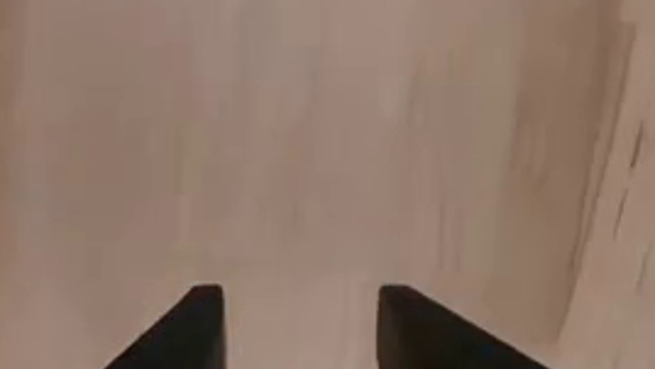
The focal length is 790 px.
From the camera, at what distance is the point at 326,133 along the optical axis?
164mm

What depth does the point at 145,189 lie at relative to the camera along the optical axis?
158 mm

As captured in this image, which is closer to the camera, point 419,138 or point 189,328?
point 189,328

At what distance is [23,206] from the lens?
0.501 ft

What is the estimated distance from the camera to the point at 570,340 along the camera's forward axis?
0.599 feet

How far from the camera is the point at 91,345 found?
0.159m

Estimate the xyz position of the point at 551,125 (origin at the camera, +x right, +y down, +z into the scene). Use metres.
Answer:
(0.047, -0.012, 0.175)

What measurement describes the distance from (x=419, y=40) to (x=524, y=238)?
48 millimetres

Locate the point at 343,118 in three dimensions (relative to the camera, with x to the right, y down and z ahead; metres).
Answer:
(0.003, -0.013, 0.164)

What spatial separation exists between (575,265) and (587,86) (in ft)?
0.127

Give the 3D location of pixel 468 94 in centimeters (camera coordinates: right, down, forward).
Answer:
(2.9, -1.9, 17.0)

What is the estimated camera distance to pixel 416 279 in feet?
0.567

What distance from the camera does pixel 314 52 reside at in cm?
16.1

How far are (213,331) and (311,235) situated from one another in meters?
0.078

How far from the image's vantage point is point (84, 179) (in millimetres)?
155

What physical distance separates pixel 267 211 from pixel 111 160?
1.31 inches

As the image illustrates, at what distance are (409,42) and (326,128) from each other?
24 mm

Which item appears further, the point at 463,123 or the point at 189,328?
the point at 463,123

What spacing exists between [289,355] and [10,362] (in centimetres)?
5.7

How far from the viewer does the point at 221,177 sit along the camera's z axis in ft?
0.527
